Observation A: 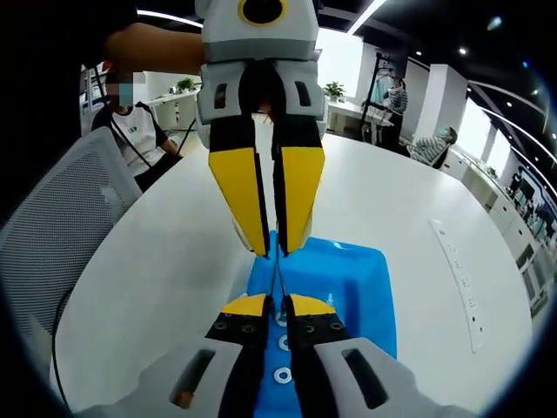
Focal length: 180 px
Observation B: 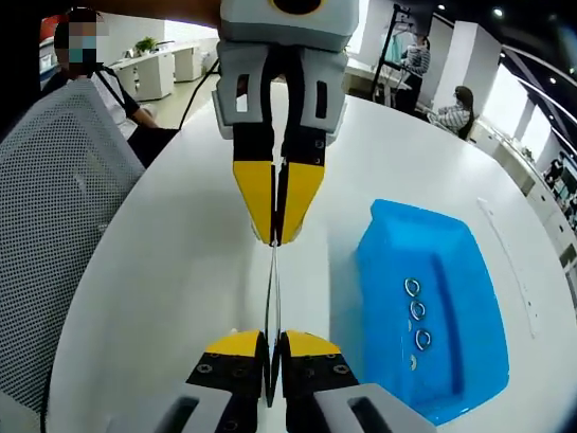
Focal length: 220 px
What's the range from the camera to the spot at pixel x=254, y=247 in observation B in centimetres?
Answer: 18.8 cm
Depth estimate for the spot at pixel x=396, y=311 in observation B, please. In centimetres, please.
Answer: 11.3 cm
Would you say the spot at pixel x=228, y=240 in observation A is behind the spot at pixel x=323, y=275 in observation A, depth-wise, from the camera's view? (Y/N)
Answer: Y
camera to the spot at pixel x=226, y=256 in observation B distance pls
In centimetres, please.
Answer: 17.7 cm
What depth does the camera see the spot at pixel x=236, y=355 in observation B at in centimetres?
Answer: 7.6 cm
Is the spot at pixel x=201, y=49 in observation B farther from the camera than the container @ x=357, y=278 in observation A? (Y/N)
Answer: Y
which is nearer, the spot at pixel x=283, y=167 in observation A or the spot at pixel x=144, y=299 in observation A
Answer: the spot at pixel x=283, y=167 in observation A
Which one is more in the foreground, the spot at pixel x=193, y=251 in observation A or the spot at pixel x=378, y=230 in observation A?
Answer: the spot at pixel x=193, y=251 in observation A
